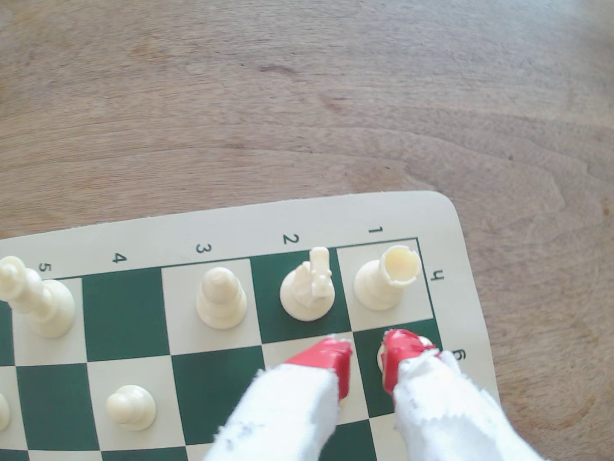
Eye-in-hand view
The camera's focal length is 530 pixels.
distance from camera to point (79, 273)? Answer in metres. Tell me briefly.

Looking through the camera, point (79, 273) is about 0.209 metres away.

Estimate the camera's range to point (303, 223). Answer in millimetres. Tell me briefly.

Relative to the camera, point (303, 223) sits at a depth of 231 millimetres.

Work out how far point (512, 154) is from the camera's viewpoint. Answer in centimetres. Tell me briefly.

The z-distance from the camera to point (512, 154) is 26.4 centimetres.

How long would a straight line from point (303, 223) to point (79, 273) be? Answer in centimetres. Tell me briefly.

Taking depth into account, point (303, 223) and point (79, 273) are 10.3 centimetres apart.

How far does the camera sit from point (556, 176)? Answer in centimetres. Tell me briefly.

Point (556, 176) sits 26.4 centimetres from the camera.

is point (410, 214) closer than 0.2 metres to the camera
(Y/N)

N.

